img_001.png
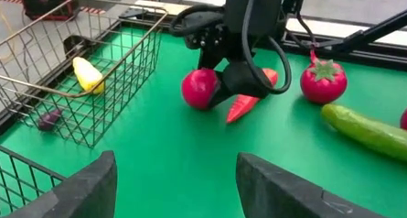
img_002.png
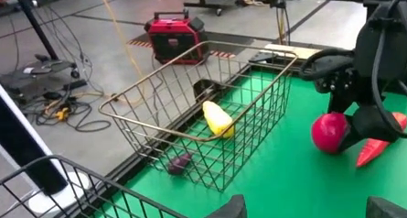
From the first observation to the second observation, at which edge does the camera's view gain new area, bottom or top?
top
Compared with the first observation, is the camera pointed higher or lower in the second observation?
higher
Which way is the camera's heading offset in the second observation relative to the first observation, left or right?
left
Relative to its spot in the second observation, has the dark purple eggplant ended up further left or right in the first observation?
left
